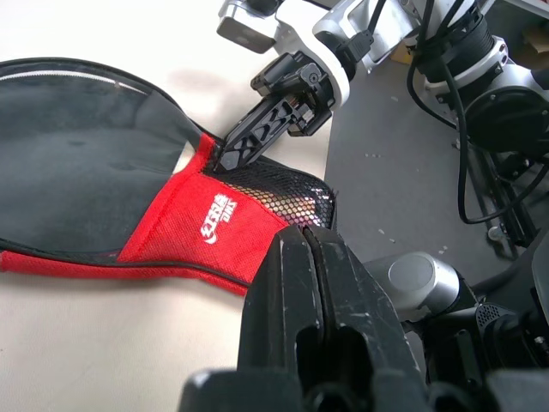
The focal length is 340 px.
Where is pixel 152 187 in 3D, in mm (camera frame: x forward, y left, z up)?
(217, 77, 15)

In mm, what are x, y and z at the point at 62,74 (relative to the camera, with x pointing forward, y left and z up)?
(249, 156, 103)

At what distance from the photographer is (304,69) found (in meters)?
0.224

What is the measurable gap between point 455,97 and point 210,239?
0.240 meters

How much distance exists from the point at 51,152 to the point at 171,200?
84 mm

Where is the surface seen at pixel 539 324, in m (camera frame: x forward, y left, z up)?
(0.272, -0.217, -0.091)

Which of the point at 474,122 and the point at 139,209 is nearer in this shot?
the point at 139,209

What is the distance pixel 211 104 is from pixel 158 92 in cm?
6.4

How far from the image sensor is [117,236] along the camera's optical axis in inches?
7.51

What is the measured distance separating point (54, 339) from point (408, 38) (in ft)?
1.059

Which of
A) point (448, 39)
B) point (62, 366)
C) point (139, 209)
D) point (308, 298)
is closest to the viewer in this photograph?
point (308, 298)

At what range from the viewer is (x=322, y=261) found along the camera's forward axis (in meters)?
0.073

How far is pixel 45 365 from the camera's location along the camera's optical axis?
0.513ft

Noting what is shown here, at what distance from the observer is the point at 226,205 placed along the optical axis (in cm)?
21.2

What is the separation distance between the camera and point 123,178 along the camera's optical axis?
8.47 inches

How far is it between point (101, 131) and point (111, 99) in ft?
0.118

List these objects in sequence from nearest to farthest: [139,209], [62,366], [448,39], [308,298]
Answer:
[308,298] < [62,366] < [139,209] < [448,39]

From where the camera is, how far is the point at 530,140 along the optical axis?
0.279 meters

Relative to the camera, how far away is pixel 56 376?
0.155 metres

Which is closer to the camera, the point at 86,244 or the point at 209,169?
the point at 86,244

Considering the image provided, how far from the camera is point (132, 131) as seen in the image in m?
0.244

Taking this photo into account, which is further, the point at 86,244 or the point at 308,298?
the point at 86,244

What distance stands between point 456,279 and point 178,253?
341 millimetres
